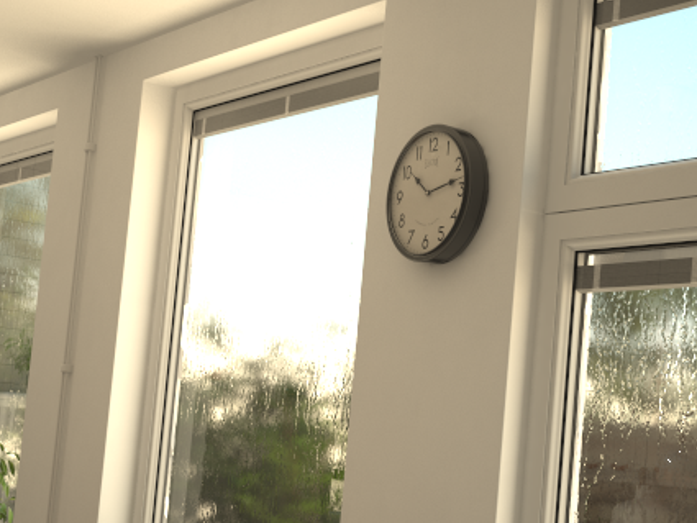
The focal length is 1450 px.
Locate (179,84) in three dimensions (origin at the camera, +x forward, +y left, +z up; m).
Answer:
(5.57, 0.63, 0.66)

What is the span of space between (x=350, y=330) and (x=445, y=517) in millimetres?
943

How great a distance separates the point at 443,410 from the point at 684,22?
1157 mm

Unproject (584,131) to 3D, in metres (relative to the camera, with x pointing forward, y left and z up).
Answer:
(3.65, -0.60, 0.33)

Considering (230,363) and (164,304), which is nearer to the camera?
(230,363)

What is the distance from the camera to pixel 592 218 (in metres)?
3.53

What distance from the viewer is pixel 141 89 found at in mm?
5556

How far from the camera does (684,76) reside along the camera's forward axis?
3.39m

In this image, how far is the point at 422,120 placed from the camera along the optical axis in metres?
4.04

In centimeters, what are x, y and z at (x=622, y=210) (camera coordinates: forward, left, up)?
(345, -65, 12)

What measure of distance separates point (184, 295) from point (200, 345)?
0.24 m

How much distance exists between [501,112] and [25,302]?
3476 mm

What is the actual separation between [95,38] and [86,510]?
5.80 feet

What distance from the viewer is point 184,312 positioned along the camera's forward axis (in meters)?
5.40

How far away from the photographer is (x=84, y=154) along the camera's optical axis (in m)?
5.90

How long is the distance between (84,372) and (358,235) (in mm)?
1576

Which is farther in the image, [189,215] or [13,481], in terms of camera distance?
[13,481]

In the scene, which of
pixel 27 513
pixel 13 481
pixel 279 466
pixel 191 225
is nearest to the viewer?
pixel 279 466

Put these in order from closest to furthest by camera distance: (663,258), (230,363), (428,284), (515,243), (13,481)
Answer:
(663,258), (515,243), (428,284), (230,363), (13,481)

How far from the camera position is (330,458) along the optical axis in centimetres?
448

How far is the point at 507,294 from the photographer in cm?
363

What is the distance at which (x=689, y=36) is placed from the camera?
340 cm
